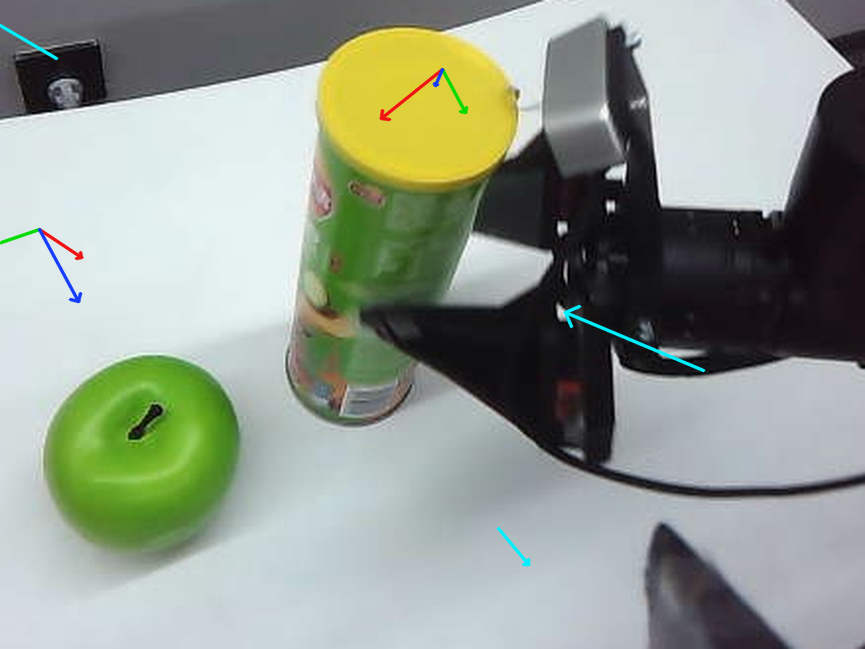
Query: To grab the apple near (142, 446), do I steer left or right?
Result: left
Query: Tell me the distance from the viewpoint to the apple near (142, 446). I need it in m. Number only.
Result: 0.367
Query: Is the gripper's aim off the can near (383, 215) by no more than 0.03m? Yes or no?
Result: No
